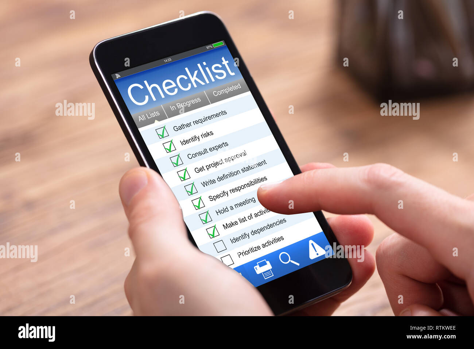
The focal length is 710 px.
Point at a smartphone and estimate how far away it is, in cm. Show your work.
Location: (217, 154)
Endpoints: (137, 31), (314, 301)
Size in pixels = sqrt((314 - 137)^2 + (301 - 31)^2) = 323 px
Physical size ≈ 12.2 cm
Depth = focal length * physical size / size in pixels = 710 * 12.2 / 323 = 26.8 cm
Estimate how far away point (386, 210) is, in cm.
22.1
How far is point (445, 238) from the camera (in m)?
0.211
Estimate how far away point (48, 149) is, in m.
0.338
